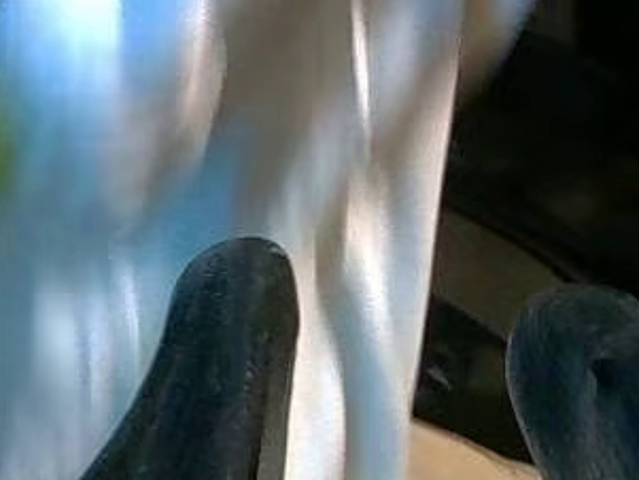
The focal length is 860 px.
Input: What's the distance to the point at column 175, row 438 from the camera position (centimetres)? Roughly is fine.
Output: 7 cm
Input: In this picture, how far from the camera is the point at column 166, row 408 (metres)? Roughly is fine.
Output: 0.07 m
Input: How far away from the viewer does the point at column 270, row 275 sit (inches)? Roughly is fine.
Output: 4 in
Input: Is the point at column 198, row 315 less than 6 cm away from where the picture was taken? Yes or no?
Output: no
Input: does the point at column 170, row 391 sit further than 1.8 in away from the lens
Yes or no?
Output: yes
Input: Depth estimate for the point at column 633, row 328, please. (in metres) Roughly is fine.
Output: 0.08 m
